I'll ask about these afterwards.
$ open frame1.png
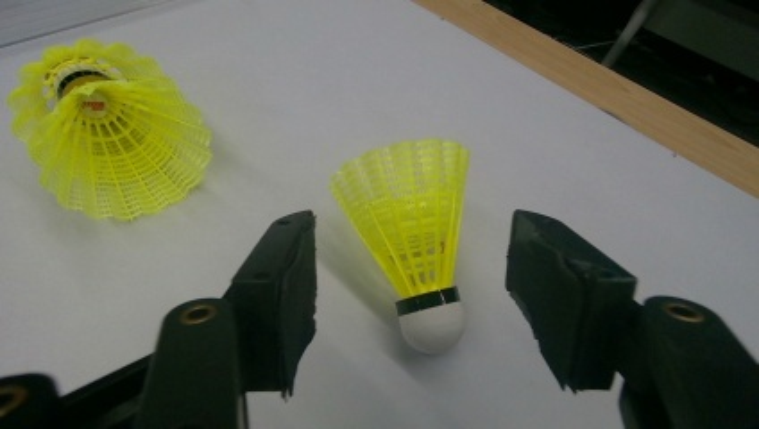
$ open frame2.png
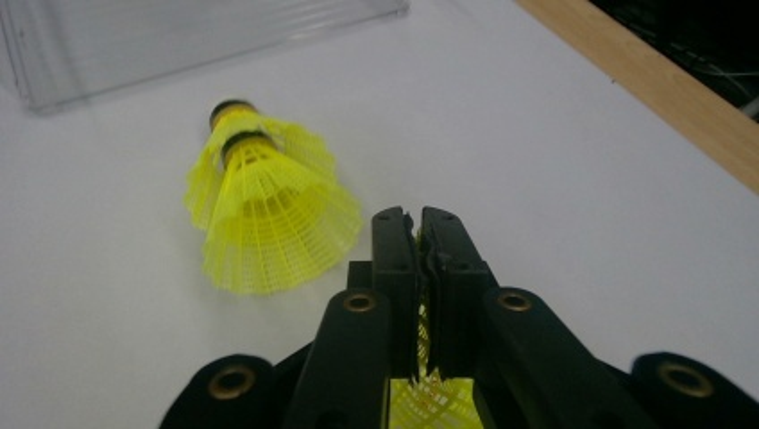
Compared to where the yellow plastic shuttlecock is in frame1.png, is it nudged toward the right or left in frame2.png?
Right.
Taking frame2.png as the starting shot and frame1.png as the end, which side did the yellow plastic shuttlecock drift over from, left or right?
Right.
